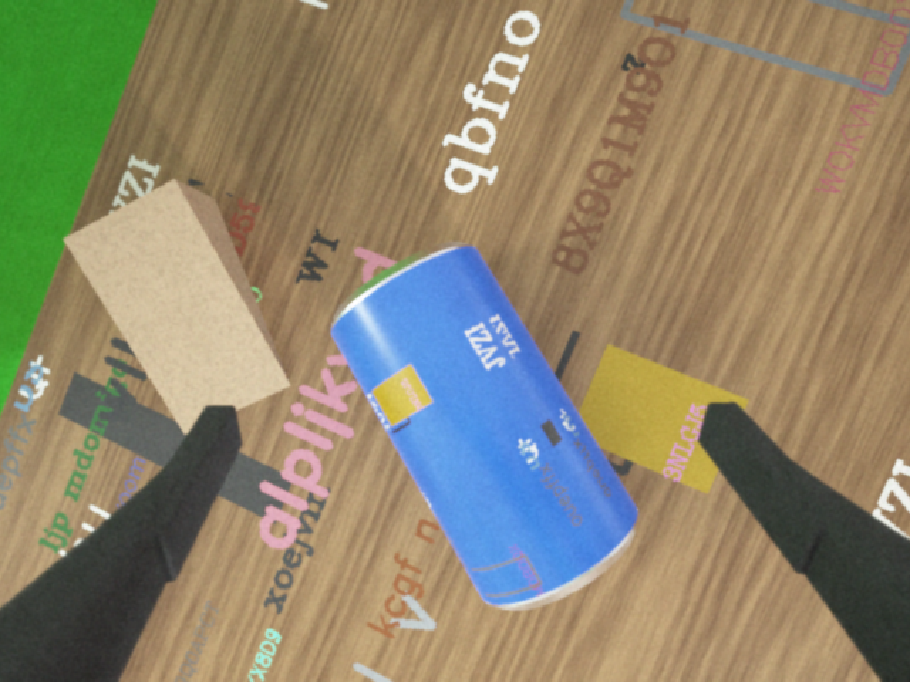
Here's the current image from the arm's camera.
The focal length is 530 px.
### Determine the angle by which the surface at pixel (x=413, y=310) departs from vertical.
83°

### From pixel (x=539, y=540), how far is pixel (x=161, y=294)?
195 mm

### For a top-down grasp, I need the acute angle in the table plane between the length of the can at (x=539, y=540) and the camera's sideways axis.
59°

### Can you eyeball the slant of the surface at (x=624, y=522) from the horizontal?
55°

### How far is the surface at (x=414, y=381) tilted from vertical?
75°

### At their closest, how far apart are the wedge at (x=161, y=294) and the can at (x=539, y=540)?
46 mm

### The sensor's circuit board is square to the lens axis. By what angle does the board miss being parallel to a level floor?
7°

